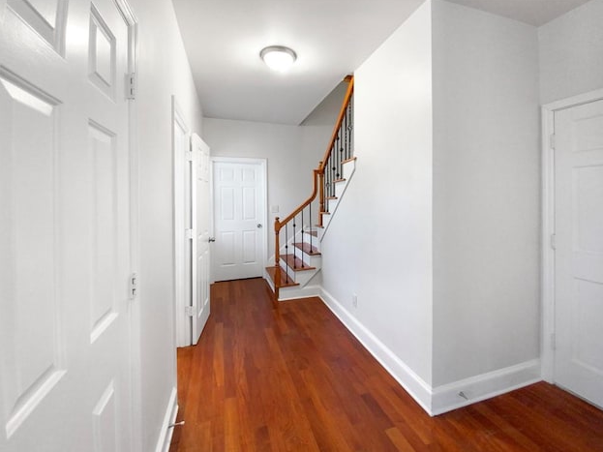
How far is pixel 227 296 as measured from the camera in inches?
150

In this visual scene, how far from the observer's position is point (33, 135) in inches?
20.7

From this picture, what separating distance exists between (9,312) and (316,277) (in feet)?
11.4

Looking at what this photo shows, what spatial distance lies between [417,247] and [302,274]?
2.13 meters

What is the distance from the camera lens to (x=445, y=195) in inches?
67.9

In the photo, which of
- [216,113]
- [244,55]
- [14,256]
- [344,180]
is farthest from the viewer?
[216,113]

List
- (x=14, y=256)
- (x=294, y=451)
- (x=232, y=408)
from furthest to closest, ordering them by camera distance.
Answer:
(x=232, y=408) > (x=294, y=451) > (x=14, y=256)

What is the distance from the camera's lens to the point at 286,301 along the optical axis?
360 centimetres

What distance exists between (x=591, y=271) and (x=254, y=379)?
2.46m

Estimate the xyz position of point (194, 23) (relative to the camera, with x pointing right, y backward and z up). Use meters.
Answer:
(-0.78, -1.96, 1.48)

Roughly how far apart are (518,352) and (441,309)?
82 centimetres

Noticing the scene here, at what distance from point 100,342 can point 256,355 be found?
5.68ft

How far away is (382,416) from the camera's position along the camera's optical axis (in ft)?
5.52

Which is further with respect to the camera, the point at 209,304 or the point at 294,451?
the point at 209,304

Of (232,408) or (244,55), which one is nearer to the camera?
(232,408)

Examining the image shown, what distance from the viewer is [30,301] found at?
514mm

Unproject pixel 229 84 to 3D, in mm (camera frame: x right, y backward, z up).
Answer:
(-808, -3030, 1594)

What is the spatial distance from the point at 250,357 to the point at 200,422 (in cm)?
71

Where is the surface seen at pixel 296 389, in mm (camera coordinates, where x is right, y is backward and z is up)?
(-35, -1916, -1172)

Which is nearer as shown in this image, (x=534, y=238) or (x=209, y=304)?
(x=534, y=238)

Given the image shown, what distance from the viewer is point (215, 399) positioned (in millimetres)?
1822

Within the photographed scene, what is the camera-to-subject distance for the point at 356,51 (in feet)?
7.65

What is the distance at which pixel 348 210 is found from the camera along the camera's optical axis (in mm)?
2898
